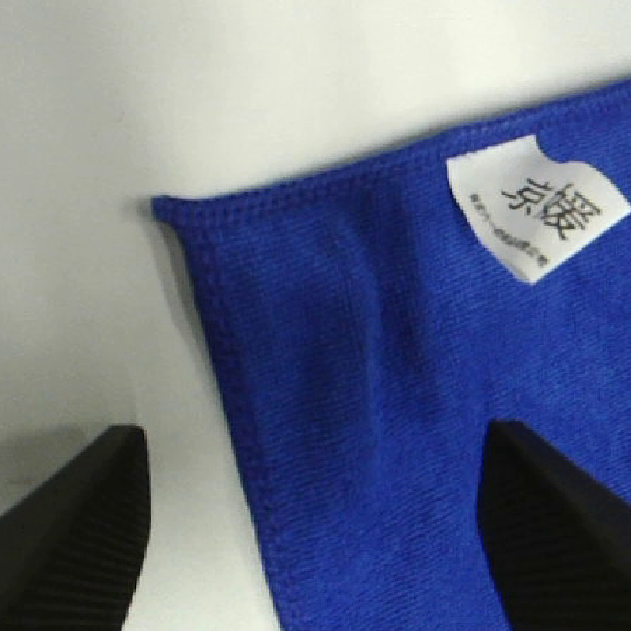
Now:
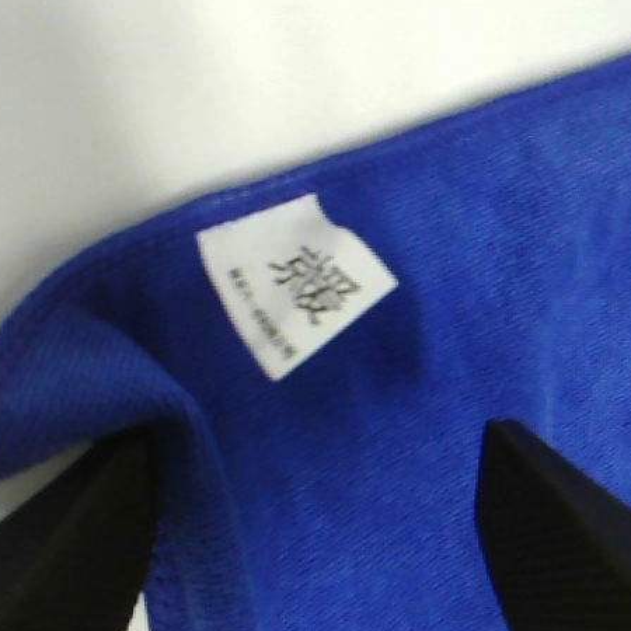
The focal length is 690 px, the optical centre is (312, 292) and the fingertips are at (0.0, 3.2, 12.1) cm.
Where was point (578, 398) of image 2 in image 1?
out of view
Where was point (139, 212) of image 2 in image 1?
[397, 140]
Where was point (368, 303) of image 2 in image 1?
[607, 224]
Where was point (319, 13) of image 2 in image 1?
out of view
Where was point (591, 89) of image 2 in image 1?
out of view
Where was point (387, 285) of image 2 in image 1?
[624, 210]
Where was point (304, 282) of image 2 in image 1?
[546, 205]
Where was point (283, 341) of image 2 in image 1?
[536, 252]
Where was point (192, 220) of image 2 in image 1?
[443, 149]
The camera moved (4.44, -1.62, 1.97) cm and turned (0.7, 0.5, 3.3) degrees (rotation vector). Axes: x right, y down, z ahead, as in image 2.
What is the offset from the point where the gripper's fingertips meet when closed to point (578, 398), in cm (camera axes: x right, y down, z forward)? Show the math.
In image 1: out of view, so can't triangulate
Estimated depth ≈ 16.2 cm
Right of the camera = (x - centre x) * depth / focal length = (578 - 312) * 16.2 / 690 = 6.2 cm
Down from the camera = (y - centre y) * depth / focal length = (398 - 292) * 16.2 / 690 = 2.5 cm
Offset = (right, down, depth) - fingertips = (6.2, 2.5, 16.2) - (0.0, 3.2, 12.1) = (6.2, -0.7, 4.1) cm
Between the fingers? no
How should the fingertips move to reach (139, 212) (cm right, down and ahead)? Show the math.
In image 1: (397, 140)
Lens distortion: small
Without the rotation = (397, 140) rotated by (-0.7, -0.5, -3.3) degrees = (382, 145)
Parallax in x = 382 - 139 = 243 px
Pixels from centre = 382 - 312 = 70 px
Depth = (focal length * move right - pixels from centre * move ahead) / parallax = (690 * 4.44 - 70 * 1.97) / 243 = (3063.6 - 137.9) / 243 = 2925.7 / 243 = 12.0 cm
Right of the camera = (x - centre x) * depth / focal length = (139 - 312) * 12.0 / 690 = -3.0 cm
Down from the camera = (y - centre y) * depth / focal length = (212 - 292) * 12.0 / 690 = -1.4 cm
Offset = (right, down, depth) - fingertips = (-3.0, -1.4, 12.0) - (0.0, 3.2, 12.1) = (-3.0, -4.6, -0.1) cm
Between the fingers? no
